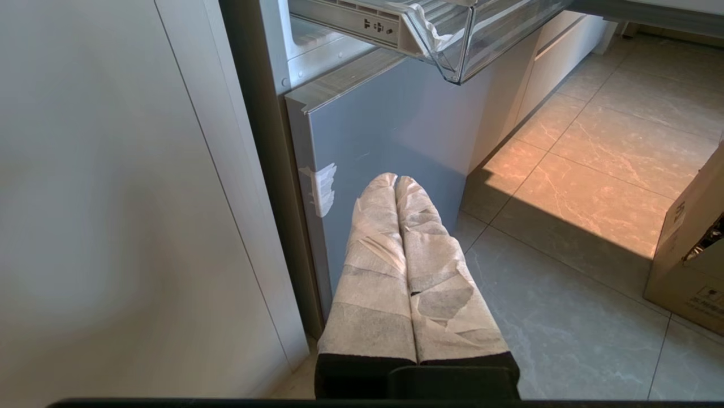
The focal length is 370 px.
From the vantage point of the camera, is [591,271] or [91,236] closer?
[91,236]

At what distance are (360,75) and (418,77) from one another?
14.4cm

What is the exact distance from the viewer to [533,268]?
4.083 feet

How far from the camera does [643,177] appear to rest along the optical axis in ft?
5.118

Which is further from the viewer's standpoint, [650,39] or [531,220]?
[650,39]

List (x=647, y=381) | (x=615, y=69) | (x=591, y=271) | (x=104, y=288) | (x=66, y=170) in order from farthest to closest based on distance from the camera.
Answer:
(x=615, y=69) > (x=591, y=271) > (x=647, y=381) > (x=104, y=288) > (x=66, y=170)

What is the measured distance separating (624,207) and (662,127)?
27.79 inches

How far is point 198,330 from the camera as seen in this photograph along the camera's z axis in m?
0.631

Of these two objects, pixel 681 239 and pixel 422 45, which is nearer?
pixel 422 45

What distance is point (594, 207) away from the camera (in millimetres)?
1439

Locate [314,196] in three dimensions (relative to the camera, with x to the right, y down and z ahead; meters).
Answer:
(-0.068, -0.014, 0.583)

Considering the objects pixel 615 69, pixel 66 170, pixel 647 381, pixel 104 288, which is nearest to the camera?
pixel 66 170

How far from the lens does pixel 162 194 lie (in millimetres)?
459

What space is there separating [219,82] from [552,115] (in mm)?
1854

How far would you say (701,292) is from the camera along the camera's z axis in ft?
3.363

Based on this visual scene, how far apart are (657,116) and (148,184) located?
2315mm

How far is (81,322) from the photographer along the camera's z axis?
453 millimetres

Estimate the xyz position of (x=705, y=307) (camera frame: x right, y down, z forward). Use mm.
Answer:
(980, 289, 1042)

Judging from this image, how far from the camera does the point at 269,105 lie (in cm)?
52.1

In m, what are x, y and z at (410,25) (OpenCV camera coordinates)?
(0.058, -0.196, 0.406)

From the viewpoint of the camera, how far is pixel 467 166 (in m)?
1.108

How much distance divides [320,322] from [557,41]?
1.482 metres

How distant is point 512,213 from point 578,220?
0.246 metres
